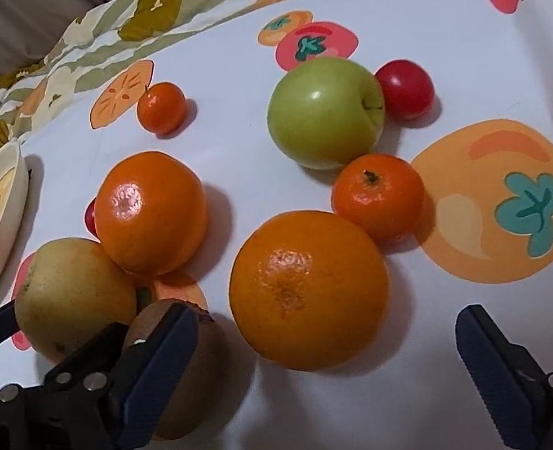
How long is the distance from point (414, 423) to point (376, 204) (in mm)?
87

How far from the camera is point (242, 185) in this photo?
189mm

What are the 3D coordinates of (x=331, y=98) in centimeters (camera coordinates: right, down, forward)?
(2.1, -5.1, 13.3)

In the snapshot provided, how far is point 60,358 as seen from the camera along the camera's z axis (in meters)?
0.136

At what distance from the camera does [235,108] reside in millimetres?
219

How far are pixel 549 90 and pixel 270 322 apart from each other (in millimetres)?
179

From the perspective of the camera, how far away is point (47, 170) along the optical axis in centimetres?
29.9

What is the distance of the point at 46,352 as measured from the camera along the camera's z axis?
0.137 meters

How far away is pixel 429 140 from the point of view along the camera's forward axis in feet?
0.516

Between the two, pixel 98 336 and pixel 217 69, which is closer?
pixel 98 336

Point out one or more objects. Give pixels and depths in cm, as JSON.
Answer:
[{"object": "small stemmed mandarin", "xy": [378, 196], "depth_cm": 12.5}, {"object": "big round orange", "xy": [309, 289], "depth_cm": 10.5}]

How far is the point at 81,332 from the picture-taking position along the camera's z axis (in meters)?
0.138

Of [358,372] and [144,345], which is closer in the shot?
[144,345]

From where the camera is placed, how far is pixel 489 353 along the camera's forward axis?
7.5cm

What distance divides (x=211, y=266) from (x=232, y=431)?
8.2 cm

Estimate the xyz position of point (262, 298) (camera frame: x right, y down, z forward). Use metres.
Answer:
(-0.005, 0.023, 0.110)

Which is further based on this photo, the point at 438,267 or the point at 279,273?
the point at 438,267

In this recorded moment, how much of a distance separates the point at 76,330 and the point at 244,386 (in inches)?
3.24
